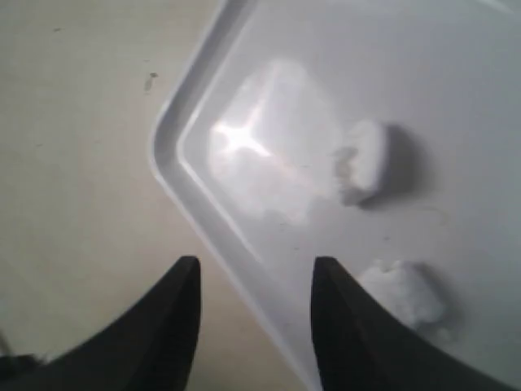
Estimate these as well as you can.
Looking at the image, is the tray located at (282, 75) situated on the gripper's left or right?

I'm going with right.

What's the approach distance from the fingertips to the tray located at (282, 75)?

Approximately 112 mm.

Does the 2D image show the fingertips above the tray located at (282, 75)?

No.

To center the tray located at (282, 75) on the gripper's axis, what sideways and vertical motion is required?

Go 14 mm to the right and 49 mm up.

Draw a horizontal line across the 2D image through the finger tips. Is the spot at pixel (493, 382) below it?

Yes.

